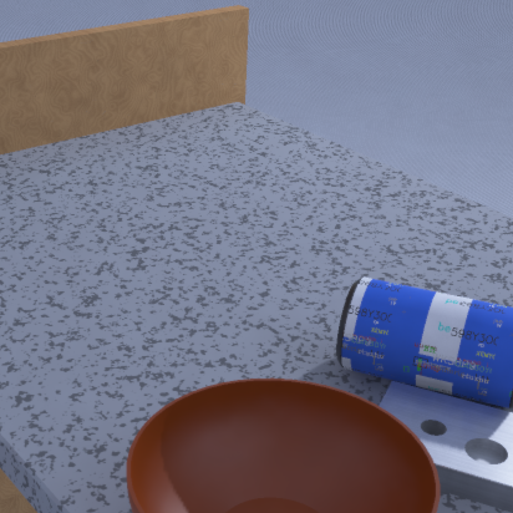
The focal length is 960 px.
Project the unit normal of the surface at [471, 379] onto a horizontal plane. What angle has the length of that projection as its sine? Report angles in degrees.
85

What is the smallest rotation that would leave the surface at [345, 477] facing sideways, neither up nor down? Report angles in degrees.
58

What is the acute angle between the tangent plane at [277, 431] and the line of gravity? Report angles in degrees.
44

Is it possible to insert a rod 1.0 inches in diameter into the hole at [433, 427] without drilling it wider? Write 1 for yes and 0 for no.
0

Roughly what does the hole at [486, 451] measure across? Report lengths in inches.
1.0

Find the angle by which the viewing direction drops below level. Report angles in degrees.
27

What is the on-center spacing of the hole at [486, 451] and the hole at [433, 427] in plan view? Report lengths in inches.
1.4

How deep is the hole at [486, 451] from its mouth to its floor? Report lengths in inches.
0.3

